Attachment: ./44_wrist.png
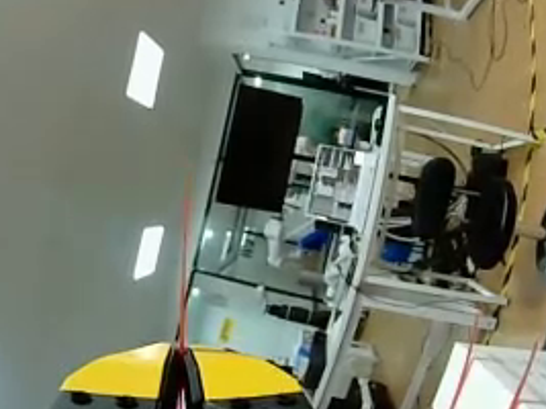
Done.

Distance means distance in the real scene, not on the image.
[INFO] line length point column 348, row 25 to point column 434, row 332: 3.20 meters.
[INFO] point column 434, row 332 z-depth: 2.28 meters.
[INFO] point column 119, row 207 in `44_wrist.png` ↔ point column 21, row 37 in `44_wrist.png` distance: 2.06 meters.
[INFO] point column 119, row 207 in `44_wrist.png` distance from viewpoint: 3.73 meters.
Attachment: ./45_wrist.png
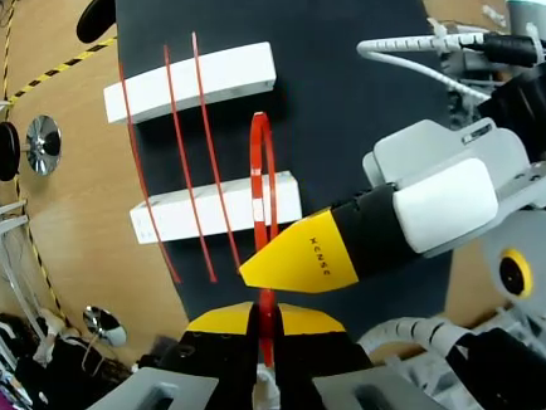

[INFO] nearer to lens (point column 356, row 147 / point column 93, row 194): Point column 356, row 147.
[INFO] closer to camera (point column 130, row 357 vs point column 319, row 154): Point column 319, row 154.
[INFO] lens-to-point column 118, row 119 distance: 0.36 meters.
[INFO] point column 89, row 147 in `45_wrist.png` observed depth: 1.20 meters.
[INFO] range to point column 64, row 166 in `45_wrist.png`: 1.22 meters.
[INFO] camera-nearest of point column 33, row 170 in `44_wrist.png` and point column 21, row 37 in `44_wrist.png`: Point column 21, row 37 in `44_wrist.png`.
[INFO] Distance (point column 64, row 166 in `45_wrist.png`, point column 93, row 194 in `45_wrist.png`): 0.28 meters.
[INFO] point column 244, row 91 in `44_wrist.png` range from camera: 2.12 meters.
